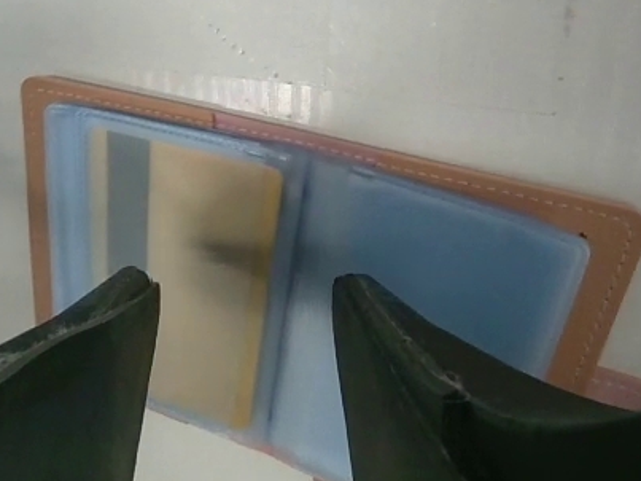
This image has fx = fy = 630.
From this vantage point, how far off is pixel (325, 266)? 16.2 cm.
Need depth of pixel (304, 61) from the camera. 14.6 cm.
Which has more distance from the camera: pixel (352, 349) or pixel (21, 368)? Pixel (352, 349).
